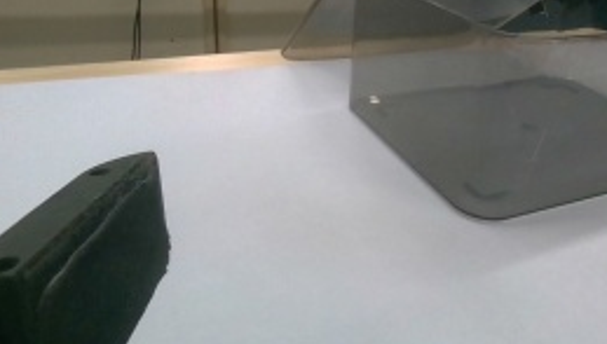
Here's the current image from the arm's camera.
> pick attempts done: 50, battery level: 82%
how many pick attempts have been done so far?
50 pick attempts have been done so far.
> What is the distance between the camera and the spot at pixel (329, 157), in centimeters?
31 centimeters
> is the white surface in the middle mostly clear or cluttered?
mostly clear
> How far is the point located at (554, 108) from where the picture was taken, in centimeters?
23 centimeters
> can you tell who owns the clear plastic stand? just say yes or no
no
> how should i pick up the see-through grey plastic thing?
gently, by its edges
